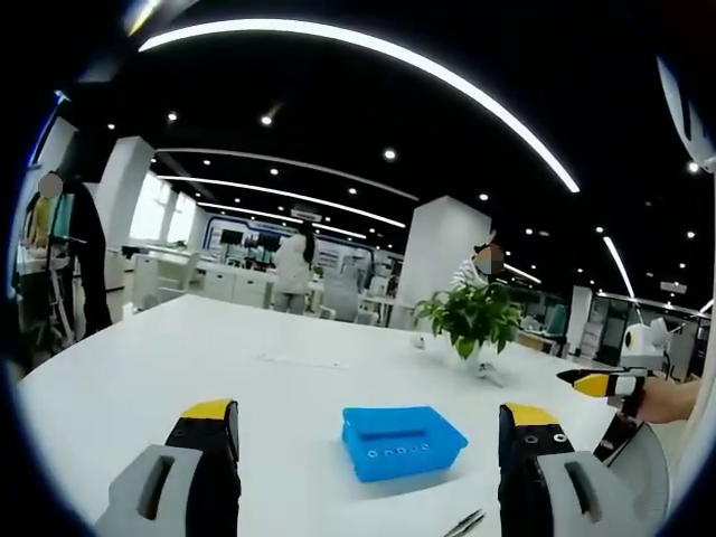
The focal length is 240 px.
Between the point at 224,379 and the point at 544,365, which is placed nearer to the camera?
the point at 224,379

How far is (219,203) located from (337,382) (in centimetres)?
637.1

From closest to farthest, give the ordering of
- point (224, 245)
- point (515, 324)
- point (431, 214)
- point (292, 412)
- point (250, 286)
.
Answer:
point (292, 412) → point (515, 324) → point (250, 286) → point (431, 214) → point (224, 245)

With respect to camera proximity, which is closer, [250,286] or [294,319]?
[294,319]

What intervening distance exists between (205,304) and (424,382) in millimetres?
924

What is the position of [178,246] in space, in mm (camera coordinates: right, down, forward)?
(-4212, -975, 3785)

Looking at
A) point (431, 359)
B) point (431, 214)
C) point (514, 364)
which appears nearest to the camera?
point (431, 359)

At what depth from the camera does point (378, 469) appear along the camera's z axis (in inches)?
9.21

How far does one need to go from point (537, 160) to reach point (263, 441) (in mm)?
3054

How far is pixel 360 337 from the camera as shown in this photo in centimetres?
99.7

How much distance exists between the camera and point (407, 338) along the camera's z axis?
1.172 metres

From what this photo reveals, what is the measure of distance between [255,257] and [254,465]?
541.4 cm

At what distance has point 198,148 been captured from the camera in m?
2.597

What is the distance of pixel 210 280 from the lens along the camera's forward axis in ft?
7.353

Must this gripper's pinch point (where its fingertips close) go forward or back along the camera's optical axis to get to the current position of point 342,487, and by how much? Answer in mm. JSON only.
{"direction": "forward", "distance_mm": 102}

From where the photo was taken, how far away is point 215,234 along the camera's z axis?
4.944 m

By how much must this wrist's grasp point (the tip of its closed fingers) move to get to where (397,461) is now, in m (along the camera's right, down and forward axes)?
(0.028, 0.155, 0.124)

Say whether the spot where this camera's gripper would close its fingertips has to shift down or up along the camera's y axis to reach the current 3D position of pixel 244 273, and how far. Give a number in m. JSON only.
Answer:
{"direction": "up", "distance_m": 0.262}

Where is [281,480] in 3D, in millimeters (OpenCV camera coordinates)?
(-109, 228, 201)

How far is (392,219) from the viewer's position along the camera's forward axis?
193.23 inches

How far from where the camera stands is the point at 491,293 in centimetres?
77.3

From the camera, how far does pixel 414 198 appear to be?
386.0 cm

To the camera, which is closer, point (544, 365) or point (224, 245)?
point (544, 365)

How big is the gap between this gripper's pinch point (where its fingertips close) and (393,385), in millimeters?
504

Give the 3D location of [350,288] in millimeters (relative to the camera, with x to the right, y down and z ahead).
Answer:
(-240, -37, 2636)

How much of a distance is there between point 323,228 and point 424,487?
16.955ft

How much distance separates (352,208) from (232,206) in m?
3.205
